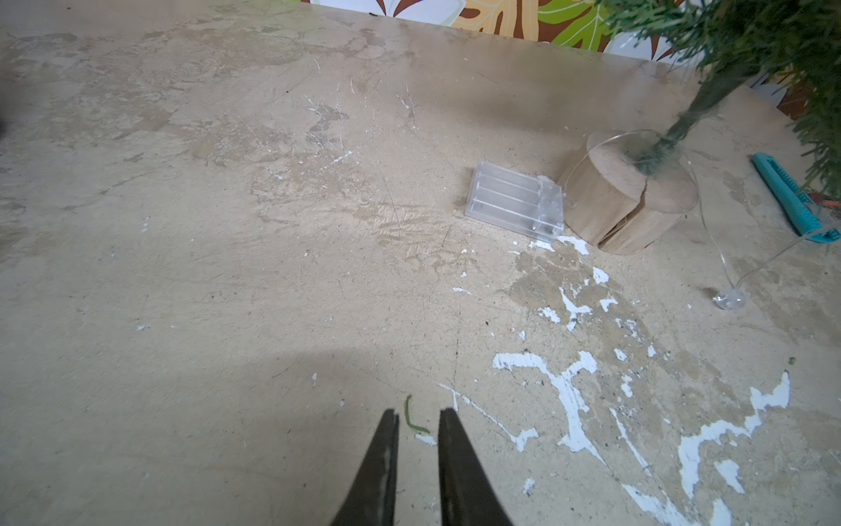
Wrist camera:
The gripper should point straight at the tree seen at (746, 37). How far must it move in each in-plane direction? right 17.4 cm, up 11.6 cm
how far ahead of the gripper tips is the tree seen at (746, 37) along its axis approximately 12.7 cm
